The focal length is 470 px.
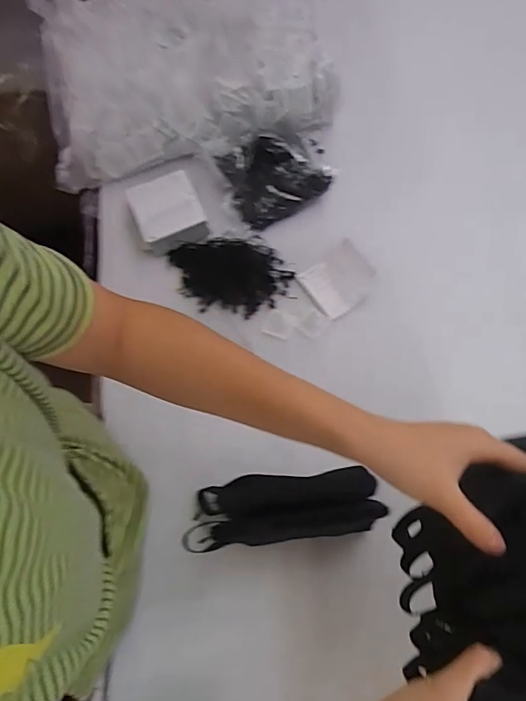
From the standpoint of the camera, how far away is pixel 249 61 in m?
0.795

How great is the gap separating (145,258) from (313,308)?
0.895 ft

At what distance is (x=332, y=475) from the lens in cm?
52.0

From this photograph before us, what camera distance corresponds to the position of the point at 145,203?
0.769 meters

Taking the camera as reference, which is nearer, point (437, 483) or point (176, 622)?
point (437, 483)

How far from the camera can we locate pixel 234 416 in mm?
385

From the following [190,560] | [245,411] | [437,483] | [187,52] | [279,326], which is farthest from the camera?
[187,52]

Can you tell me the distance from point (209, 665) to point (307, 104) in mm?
793

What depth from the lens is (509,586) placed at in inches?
10.84

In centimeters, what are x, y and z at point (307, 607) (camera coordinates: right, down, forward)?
(5.5, 30.7, 52.5)

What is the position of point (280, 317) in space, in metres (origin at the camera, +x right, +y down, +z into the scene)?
(0.034, -0.041, 0.704)

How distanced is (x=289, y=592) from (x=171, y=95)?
738mm

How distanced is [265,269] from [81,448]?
0.366m

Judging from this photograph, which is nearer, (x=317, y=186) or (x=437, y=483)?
(x=437, y=483)

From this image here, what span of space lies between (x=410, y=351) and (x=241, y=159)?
0.409 metres

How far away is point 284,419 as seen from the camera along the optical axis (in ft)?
1.152

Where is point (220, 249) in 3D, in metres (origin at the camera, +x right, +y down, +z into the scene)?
(-0.053, -0.143, 0.759)

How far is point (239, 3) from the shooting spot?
0.856 m

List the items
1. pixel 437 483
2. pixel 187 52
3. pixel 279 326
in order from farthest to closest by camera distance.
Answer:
pixel 187 52, pixel 279 326, pixel 437 483

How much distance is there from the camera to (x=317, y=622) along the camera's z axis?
1.677ft

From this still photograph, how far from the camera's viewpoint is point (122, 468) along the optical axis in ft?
1.729

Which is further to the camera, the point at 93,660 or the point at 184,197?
the point at 184,197

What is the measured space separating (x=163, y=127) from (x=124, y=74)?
0.109 metres
